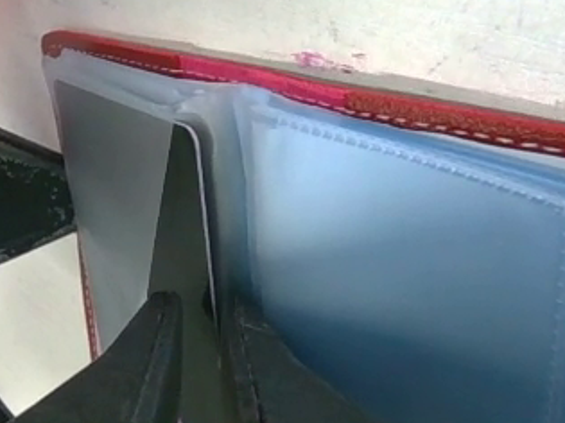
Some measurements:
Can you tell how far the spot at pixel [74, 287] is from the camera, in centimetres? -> Roughly 22.7 centimetres
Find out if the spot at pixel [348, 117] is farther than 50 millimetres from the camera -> Yes
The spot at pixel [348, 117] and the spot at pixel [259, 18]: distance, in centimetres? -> Roughly 2.6 centimetres
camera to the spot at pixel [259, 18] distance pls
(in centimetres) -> Roughly 12.9 centimetres
